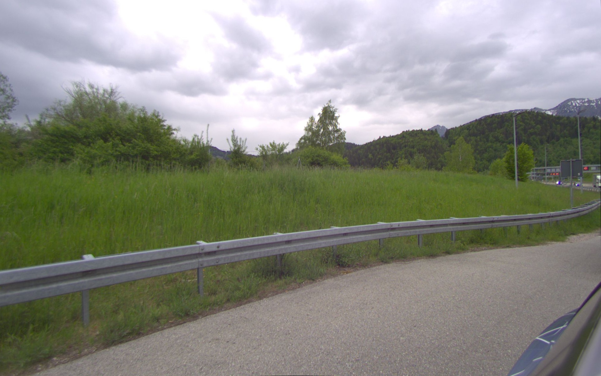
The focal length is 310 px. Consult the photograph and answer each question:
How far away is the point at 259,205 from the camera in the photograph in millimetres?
8610

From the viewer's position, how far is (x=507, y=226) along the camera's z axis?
928cm

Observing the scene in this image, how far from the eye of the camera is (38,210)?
5.41 meters

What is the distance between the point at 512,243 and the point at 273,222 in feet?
20.7

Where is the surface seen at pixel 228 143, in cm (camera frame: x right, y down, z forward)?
(-358, -208, 1630)

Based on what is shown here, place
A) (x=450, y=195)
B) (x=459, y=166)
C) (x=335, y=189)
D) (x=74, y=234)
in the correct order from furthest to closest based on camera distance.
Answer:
1. (x=459, y=166)
2. (x=450, y=195)
3. (x=335, y=189)
4. (x=74, y=234)

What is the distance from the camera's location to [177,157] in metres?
14.4

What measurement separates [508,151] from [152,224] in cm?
5480

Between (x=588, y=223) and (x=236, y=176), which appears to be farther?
(x=588, y=223)

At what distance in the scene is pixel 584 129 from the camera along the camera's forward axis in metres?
39.1

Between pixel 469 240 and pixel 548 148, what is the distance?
92.3 metres

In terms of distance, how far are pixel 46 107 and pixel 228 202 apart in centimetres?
927

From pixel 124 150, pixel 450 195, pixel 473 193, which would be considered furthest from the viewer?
pixel 473 193

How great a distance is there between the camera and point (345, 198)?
1045 centimetres

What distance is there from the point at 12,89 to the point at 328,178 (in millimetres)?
13395

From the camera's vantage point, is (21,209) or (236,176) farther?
(236,176)

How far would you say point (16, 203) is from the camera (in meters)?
5.70

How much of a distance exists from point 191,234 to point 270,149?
40.6 feet

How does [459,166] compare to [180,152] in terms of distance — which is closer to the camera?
[180,152]

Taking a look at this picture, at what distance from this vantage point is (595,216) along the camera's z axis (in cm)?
1300

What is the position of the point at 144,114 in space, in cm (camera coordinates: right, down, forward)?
(-593, -262, 1216)

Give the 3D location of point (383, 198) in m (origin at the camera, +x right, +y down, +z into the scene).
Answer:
(3.16, 0.48, 11.31)

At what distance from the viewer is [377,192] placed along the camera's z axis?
486 inches
